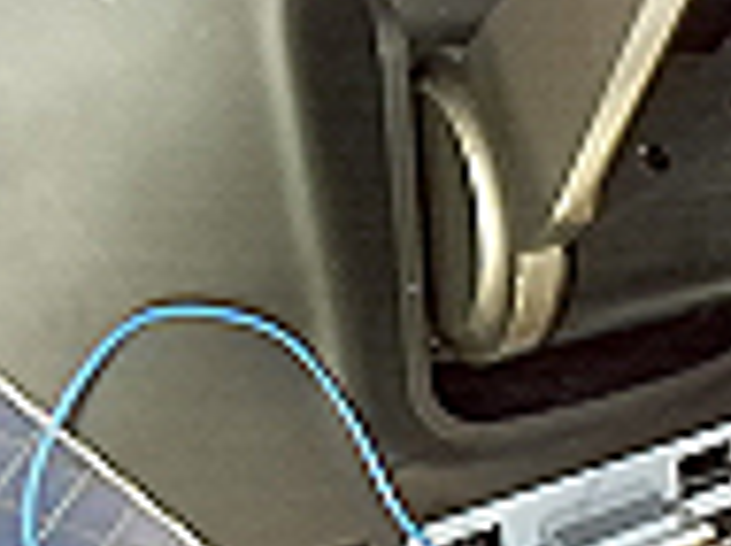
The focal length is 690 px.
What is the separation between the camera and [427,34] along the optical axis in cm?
33.6

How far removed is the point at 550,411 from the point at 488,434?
3.4 centimetres

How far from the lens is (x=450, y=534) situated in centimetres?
33.8

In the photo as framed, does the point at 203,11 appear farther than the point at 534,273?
Yes

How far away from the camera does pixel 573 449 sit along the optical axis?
353 millimetres

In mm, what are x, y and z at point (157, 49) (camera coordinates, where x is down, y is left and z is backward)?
(-83, 77, -275)

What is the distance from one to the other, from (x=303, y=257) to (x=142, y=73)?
0.302 ft

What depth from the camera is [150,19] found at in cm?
27.3

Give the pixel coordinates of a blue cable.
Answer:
(211, 311)

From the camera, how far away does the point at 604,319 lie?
0.26m

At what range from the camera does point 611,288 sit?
9.71 inches

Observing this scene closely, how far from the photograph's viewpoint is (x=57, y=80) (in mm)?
267

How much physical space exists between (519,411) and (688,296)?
0.10m

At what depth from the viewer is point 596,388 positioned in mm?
335

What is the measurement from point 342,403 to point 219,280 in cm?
7.4

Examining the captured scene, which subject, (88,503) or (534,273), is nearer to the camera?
(534,273)

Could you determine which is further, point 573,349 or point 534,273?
point 573,349

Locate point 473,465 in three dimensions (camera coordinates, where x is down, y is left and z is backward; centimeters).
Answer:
(9.6, -5.4, -33.4)
